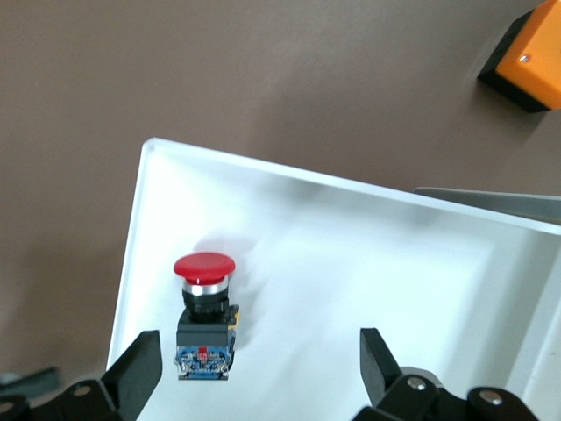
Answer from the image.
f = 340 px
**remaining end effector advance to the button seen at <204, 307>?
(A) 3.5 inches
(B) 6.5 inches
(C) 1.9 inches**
C

